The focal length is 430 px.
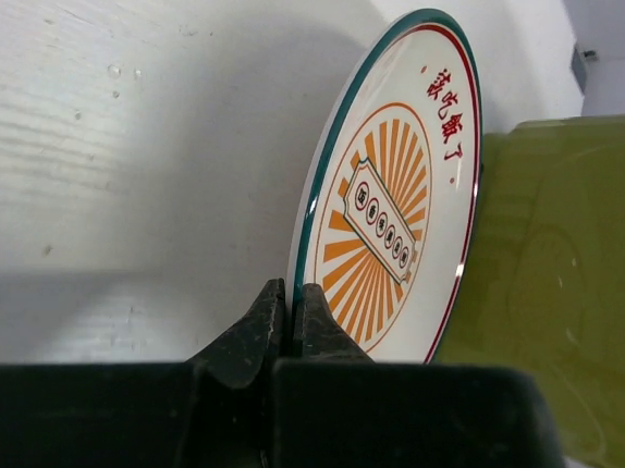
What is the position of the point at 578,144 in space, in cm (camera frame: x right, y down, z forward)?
(17.3, -5.8, 27.6)

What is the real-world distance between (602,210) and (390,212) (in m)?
0.146

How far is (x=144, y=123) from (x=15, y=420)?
132 mm

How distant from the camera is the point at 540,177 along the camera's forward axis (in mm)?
289

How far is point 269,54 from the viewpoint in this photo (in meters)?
0.183

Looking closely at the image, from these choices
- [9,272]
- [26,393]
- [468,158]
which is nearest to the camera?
[26,393]

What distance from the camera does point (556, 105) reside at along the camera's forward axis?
52.5 cm

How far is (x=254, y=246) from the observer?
7.57 inches

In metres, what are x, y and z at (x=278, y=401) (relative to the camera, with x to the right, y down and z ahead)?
(-0.003, 0.013, 0.034)

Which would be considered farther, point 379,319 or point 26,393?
point 379,319

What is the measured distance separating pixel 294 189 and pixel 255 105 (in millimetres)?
44

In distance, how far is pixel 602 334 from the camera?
248 mm

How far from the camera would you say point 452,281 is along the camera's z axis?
0.282 meters

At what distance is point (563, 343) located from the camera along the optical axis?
0.262 meters

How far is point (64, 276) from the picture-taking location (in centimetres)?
13.5

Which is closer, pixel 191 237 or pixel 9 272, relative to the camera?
pixel 9 272

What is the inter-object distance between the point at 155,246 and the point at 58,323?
0.040 metres

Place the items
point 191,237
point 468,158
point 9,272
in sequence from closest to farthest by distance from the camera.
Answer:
point 9,272 → point 191,237 → point 468,158

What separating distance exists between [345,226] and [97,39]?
109mm

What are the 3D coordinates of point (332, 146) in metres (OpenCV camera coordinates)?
(0.006, -0.027, 0.132)

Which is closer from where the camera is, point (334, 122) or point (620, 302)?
point (334, 122)

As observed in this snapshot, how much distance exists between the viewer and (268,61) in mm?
183

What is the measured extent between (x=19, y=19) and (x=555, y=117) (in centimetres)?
56.8
